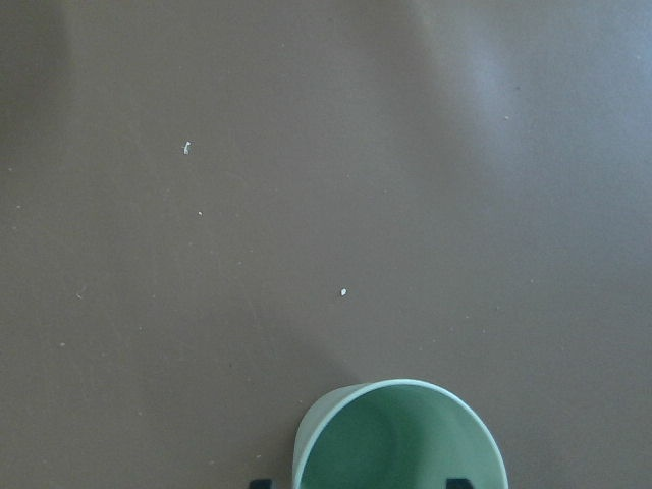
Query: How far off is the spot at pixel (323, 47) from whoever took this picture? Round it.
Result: approximately 28 cm
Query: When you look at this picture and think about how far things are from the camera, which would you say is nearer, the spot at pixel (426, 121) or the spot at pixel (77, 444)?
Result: the spot at pixel (77, 444)
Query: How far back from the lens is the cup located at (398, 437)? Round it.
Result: approximately 24 cm
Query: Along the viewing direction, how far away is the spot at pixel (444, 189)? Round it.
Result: approximately 27 cm
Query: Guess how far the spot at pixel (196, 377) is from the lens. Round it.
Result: approximately 23 cm
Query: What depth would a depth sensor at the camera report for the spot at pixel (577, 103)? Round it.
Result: approximately 30 cm
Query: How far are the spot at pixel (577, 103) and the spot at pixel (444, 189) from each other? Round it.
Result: approximately 11 cm
